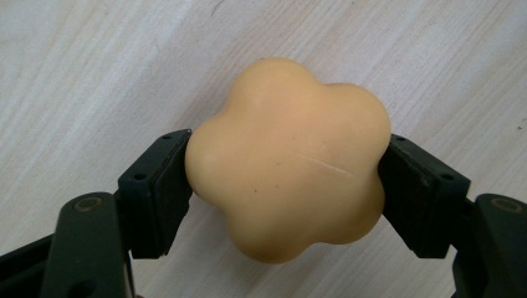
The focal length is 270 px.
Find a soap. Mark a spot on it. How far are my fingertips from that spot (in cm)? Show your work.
Where the fingertips would meet: pixel (287, 153), depth ≈ 11.2 cm
Soap: pixel (284, 153), depth ≈ 7.7 cm
Ahead = object depth - fingertip depth = 7.7 - 11.2 = -3.5 cm
Right of the fingertips ≈ -0.4 cm
Down from the fingertips ≈ -0.1 cm
Distance = sqrt(ahead^2 + right^2 + down^2) = sqrt((-3.5)^2 + (-0.4)^2 + (-0.1)^2) = 3.5 cm
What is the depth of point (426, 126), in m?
0.13
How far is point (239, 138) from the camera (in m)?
0.08
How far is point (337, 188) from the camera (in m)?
0.08
